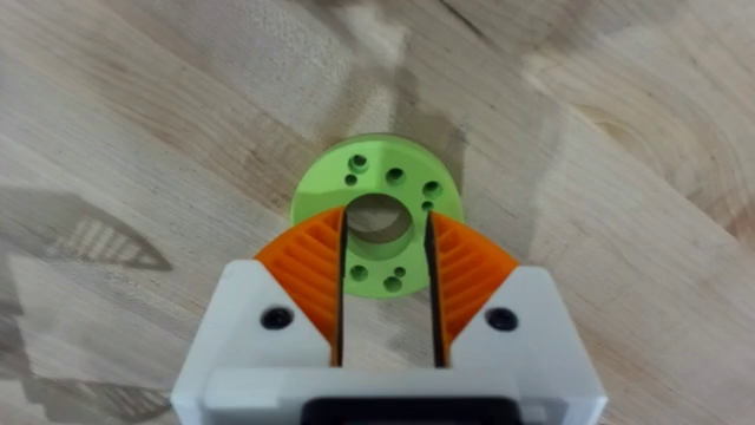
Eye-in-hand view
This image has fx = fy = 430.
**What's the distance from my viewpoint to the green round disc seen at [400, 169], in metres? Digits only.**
0.209

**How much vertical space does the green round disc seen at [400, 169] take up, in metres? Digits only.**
0.023

